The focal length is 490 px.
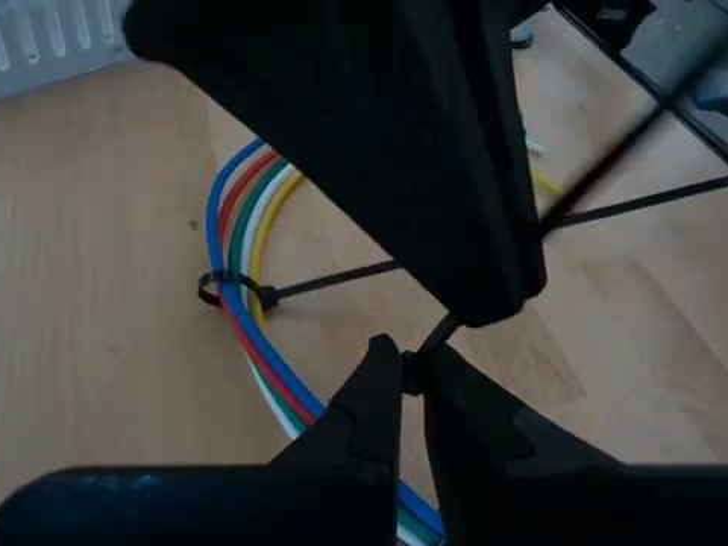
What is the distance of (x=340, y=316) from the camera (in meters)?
0.205

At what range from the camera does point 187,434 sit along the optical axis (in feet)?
0.531

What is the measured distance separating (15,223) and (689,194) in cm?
38.3

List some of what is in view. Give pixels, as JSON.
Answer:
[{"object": "thin black ziptie strip", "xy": [437, 328]}]

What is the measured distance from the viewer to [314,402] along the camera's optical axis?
16.9 centimetres

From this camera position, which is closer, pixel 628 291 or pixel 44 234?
pixel 44 234

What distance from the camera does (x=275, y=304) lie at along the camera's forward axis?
0.660ft

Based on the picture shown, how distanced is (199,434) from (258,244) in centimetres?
8.7

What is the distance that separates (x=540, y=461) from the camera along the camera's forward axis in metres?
0.057

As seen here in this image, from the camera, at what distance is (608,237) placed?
281mm

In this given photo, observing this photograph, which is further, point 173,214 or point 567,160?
point 567,160

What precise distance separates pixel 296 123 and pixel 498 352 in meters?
0.165

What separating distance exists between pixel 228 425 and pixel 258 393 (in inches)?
0.60

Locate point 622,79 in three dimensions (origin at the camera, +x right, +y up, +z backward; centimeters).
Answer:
(23.1, 17.3, -43.4)

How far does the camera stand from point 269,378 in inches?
6.87

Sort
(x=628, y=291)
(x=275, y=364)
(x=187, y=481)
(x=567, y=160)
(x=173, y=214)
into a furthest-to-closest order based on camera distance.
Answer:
(x=567, y=160) → (x=628, y=291) → (x=173, y=214) → (x=275, y=364) → (x=187, y=481)

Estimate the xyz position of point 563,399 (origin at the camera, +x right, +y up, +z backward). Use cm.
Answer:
(8.3, -5.3, -20.2)

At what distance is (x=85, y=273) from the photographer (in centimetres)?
19.3
